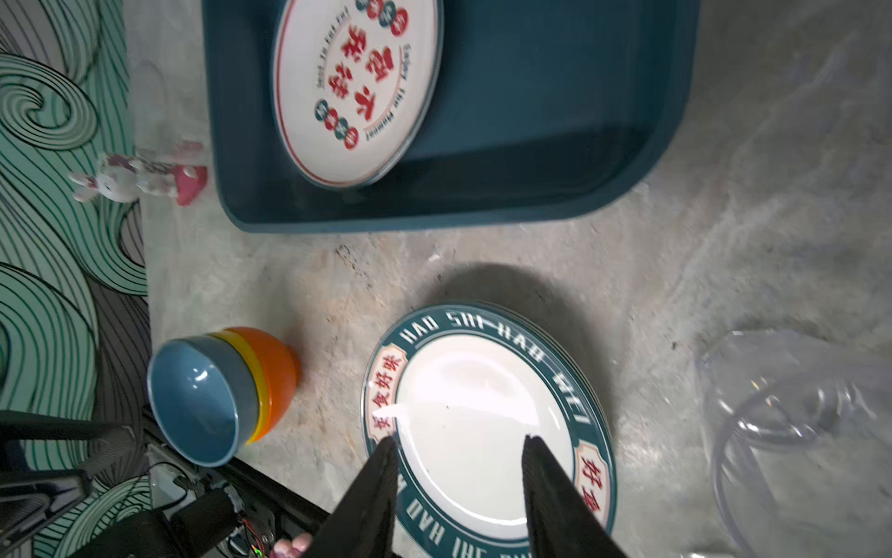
- From the tips of the fingers, how far forward along the approach axis is the yellow bowl at (227, 335)?
- Approximately 18.6 centimetres
- From the tips of the fingers, how far forward along the approach axis is the blue bowl at (202, 390)?
- Approximately 18.5 centimetres
- From the tips of the fingers, how far forward along the approach axis is the orange bowl at (277, 357)?
- Approximately 19.3 centimetres
- From the tips of the fingers, how far forward along the approach axis is the white lettered plate at (472, 382)?
- Approximately 12.6 centimetres
- From the tips of the fingers, how far forward along the approach axis is the top plate at (357, 53)?
- Approximately 25.7 centimetres
- From the tips of the fingers, how far forward along the approach axis is the plastic bin at (555, 111)?
- Approximately 17.1 centimetres
- Compared with the jaws, is the white lettered plate at (472, 382) on the left or the right?
- Right
- Relative to my gripper, is the orange bowl at (277, 357) on the left or the right?
- Left
